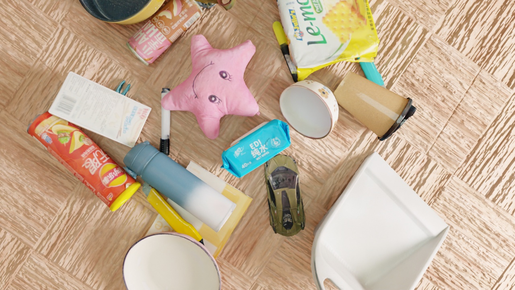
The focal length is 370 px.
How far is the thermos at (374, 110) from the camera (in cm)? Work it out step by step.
Edges: (345, 75), (402, 124)
Real size across the line of sight ≈ 13.9 cm
Apparent size = √((402 − 345)² + (124 − 75)²) = 75 px
Depth = focal length × real size / apparent size = 370 × 13.9 / 75 = 68.6 cm
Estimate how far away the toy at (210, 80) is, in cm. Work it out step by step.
Edges: (206, 39), (206, 136)
Real size across the line of sight ≈ 18.0 cm
Apparent size = 136 − 39 = 97 px
Depth = focal length × real size / apparent size = 370 × 18.0 / 97 = 68.7 cm
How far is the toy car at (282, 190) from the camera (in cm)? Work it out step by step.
Edges: (278, 154), (289, 236)
Real size across the line of sight ≈ 16.0 cm
Apparent size = √((289 − 278)² + (236 − 154)²) = 83 px
Depth = focal length × real size / apparent size = 370 × 16.0 / 83 = 71.3 cm
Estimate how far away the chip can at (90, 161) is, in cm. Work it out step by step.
Edges: (37, 115), (128, 199)
Real size across the line of sight ≈ 23.2 cm
Apparent size = √((128 − 37)² + (199 − 115)²) = 124 px
Depth = focal length × real size / apparent size = 370 × 23.2 / 124 = 69.2 cm
